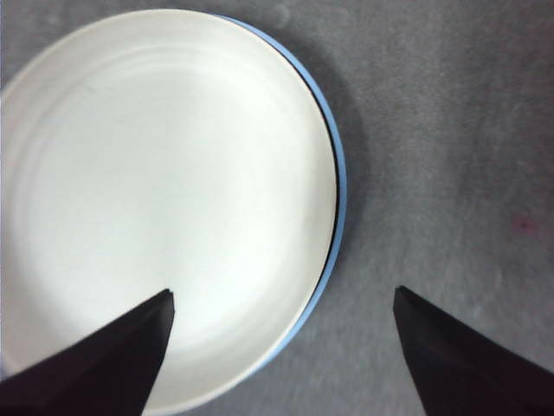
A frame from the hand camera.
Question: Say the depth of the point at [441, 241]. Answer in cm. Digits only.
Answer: 19.1

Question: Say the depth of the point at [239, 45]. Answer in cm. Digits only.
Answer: 20.9

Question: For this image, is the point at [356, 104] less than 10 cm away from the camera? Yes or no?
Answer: no

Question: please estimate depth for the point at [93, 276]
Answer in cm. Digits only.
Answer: 22.6

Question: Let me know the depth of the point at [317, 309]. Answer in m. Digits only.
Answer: 0.202

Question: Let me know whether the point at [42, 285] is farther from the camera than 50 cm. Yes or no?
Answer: no

